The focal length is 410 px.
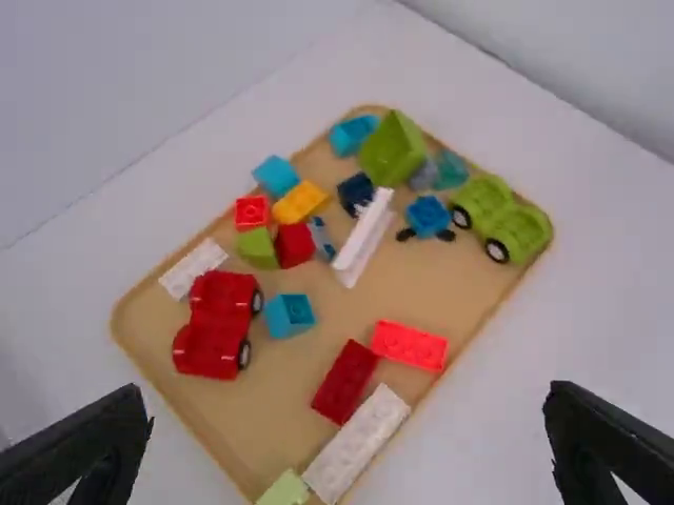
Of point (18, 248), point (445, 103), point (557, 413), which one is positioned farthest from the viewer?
point (445, 103)

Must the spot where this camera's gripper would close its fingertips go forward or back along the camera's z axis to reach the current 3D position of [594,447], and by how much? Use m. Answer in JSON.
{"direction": "back", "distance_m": 0.018}

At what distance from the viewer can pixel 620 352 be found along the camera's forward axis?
0.367 metres

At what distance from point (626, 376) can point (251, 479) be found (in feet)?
1.088

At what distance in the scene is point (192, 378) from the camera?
1.177 feet

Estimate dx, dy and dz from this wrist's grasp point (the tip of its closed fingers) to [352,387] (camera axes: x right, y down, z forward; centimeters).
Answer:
(0.5, 7.2, 24.0)

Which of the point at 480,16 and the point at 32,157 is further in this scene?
the point at 480,16

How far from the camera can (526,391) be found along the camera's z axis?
354 mm

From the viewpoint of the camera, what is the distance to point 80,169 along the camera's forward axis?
0.431 meters

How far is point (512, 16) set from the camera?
51.0 cm

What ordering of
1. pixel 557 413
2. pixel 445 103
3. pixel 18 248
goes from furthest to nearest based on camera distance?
pixel 445 103 > pixel 18 248 > pixel 557 413

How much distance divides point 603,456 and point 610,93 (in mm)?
542

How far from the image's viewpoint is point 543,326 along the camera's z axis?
14.93 inches

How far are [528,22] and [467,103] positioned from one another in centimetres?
12.5

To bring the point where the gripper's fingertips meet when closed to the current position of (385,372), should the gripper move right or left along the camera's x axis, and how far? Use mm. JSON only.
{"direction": "right", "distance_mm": 34}

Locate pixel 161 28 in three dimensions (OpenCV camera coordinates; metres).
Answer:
(-0.181, -0.223, 0.399)

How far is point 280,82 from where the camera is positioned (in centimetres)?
52.6

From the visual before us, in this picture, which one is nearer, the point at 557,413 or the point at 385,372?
the point at 557,413

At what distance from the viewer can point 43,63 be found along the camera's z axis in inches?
13.69

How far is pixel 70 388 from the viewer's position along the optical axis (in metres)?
0.360

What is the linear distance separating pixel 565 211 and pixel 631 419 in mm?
412

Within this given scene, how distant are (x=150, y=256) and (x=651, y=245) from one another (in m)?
0.512

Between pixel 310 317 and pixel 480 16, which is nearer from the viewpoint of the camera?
pixel 310 317

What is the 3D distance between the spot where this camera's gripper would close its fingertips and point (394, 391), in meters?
0.273

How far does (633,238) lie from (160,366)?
478 mm

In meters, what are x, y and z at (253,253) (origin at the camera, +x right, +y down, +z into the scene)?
(-0.086, -0.003, 0.380)

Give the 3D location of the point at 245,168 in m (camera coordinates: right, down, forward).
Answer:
(-0.113, -0.099, 0.465)
